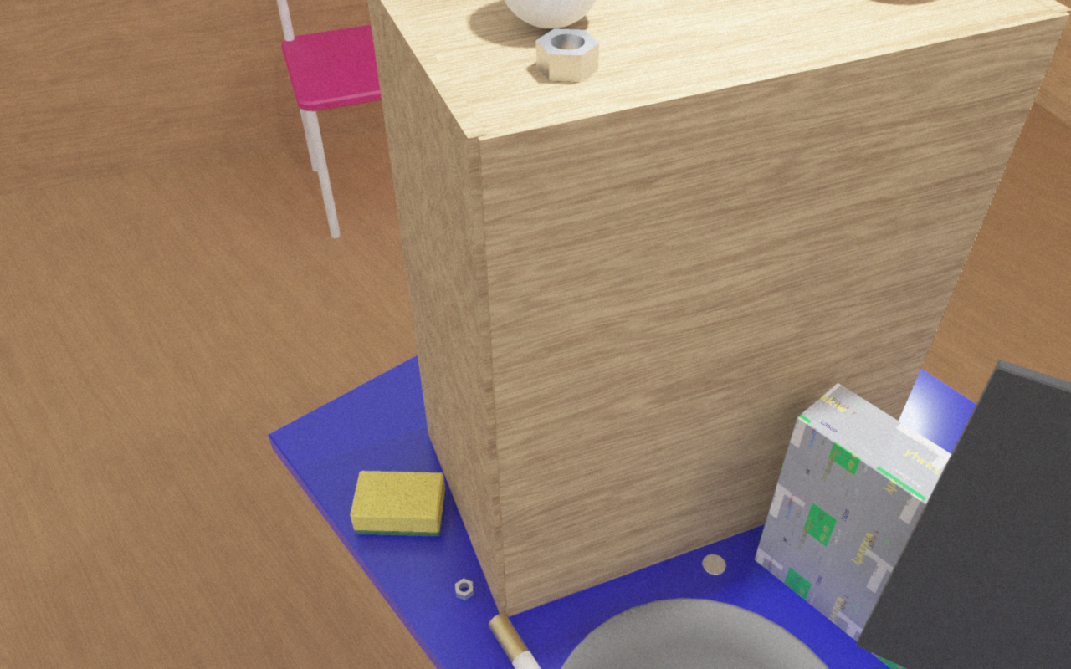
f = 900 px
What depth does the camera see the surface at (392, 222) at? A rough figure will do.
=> Around 2782 millimetres.
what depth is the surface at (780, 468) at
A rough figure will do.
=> Around 839 millimetres.
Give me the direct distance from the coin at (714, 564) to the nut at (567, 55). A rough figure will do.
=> Around 545 millimetres.
